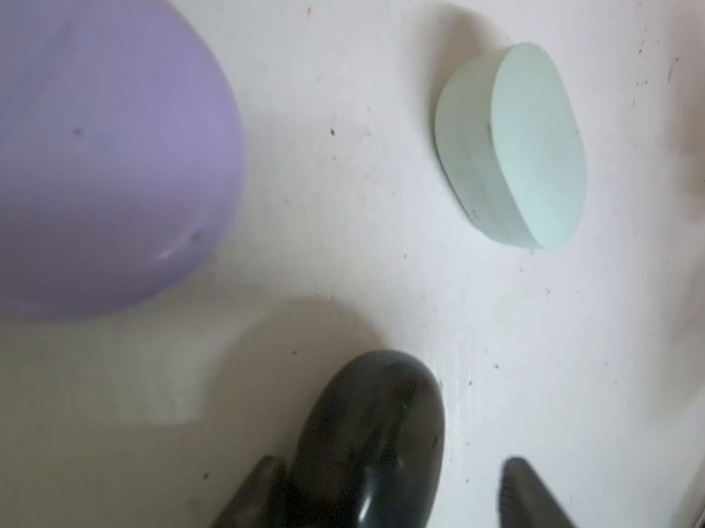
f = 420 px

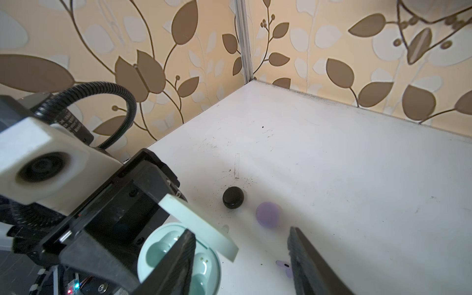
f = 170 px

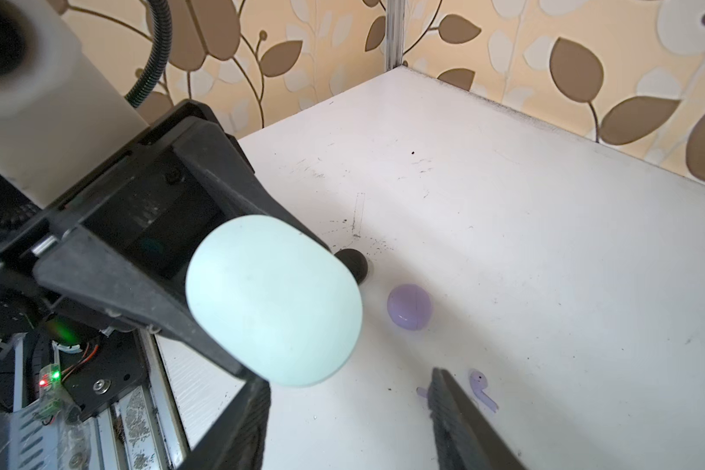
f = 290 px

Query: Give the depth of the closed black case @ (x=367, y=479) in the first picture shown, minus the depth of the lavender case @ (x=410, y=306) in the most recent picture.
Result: -23.3 centimeters
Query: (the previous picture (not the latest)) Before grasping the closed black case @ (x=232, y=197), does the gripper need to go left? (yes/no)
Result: yes
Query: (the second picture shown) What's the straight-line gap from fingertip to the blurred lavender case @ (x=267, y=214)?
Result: 26.1 centimeters
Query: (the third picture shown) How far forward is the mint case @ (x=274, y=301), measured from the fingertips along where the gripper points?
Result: 1.1 centimeters
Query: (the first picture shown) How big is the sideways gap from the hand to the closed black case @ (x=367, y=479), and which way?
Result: left 0.5 centimeters
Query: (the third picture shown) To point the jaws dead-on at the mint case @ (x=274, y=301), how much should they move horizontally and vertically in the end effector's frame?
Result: left 2.3 centimeters, up 2.4 centimeters
